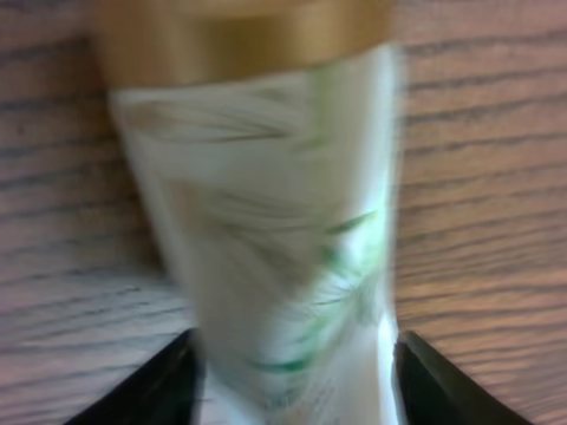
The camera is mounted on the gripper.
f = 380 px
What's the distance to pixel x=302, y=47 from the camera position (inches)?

about 3.3 inches

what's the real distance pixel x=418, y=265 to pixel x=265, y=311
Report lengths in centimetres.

about 6.0 centimetres

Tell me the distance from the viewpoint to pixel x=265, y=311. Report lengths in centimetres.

about 9.4 centimetres

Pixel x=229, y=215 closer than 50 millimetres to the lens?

nope

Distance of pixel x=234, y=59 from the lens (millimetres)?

about 81 millimetres

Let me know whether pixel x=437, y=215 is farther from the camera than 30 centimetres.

nope

